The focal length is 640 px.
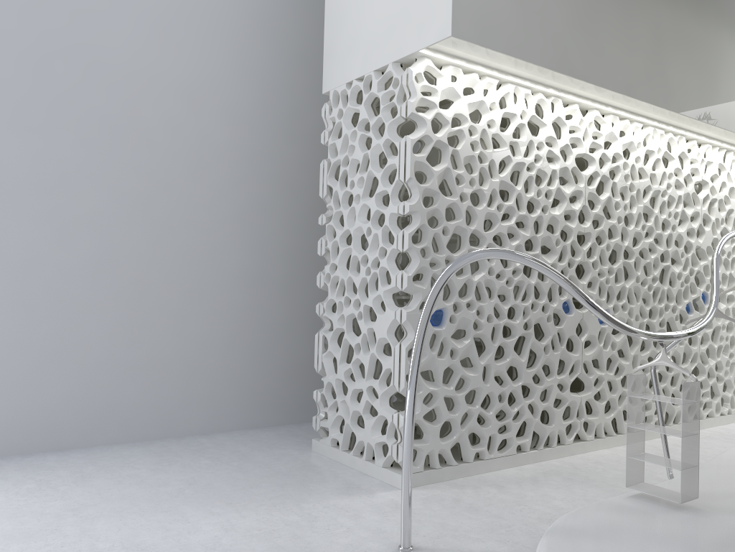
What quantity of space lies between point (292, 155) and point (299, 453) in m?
2.98

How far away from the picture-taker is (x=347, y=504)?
417 cm

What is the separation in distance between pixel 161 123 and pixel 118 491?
10.5 ft

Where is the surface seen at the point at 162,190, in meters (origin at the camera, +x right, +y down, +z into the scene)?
(-1.87, -0.77, 5.80)

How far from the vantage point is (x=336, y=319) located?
5.27 m

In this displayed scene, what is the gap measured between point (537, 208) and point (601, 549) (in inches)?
116

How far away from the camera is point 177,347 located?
587cm

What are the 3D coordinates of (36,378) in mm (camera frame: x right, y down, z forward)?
(-2700, 835, 5199)

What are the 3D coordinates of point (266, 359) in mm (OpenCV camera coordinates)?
(-1012, 832, 6390)

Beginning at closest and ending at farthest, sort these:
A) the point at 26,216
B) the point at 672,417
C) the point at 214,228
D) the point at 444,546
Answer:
1. the point at 444,546
2. the point at 26,216
3. the point at 214,228
4. the point at 672,417

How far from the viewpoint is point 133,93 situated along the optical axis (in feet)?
18.5

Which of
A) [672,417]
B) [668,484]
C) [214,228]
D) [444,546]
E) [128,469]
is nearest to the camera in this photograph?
[444,546]

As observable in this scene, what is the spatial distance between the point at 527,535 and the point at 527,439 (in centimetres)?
161

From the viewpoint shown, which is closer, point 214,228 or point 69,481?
point 69,481

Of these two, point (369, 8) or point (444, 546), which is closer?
point (444, 546)

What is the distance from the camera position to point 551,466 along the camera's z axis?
17.2 feet

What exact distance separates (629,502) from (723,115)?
14.2 feet

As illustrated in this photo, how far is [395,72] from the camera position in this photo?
473cm

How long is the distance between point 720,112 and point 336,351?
14.8ft

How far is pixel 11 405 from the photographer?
5.09 metres

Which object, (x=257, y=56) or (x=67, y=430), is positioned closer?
(x=67, y=430)

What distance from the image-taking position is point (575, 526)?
3.47 metres

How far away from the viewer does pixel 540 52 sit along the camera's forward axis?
4763 mm
